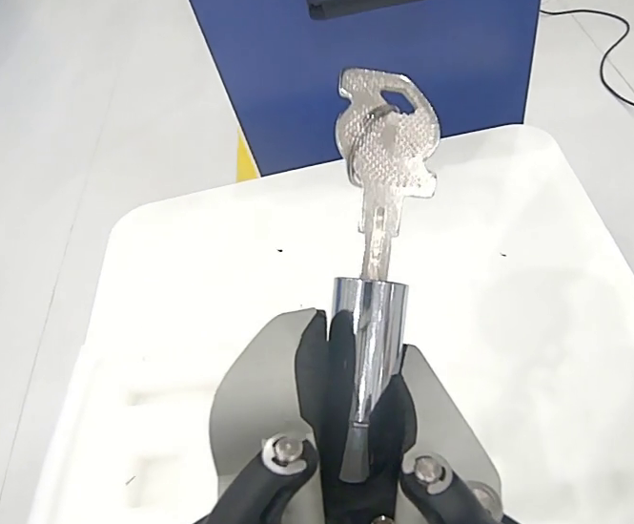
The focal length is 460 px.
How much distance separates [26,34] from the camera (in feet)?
10.242

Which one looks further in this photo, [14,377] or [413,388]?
[14,377]

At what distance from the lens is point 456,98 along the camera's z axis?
0.665 meters

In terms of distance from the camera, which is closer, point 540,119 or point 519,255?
point 519,255

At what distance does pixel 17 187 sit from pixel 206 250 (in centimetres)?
179.6

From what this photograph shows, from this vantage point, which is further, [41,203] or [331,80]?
[41,203]

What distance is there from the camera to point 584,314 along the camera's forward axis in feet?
1.368

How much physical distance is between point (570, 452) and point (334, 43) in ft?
1.766

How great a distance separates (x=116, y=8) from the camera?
9.897ft

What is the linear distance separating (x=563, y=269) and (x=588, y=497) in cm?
23.3

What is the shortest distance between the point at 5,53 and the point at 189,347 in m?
3.316

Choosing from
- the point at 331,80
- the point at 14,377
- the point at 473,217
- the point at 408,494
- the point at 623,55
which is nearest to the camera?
the point at 408,494

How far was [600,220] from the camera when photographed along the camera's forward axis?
48.8cm

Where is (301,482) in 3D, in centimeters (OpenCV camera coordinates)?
(-0.3, 4.0, 7.9)

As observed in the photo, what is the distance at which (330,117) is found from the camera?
688mm

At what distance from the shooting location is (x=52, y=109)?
2383 millimetres

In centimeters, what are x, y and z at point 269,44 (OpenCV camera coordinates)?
(-5.7, -26.3, 62.0)

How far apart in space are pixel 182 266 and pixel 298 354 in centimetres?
50.9

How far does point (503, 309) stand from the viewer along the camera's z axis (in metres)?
0.442

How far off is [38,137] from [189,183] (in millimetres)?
957

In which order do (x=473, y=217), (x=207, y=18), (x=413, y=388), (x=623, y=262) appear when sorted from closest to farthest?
(x=413, y=388) → (x=623, y=262) → (x=473, y=217) → (x=207, y=18)

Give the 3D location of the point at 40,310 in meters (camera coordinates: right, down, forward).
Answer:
(-0.877, 0.154, 1.504)

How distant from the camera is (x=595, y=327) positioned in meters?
0.405
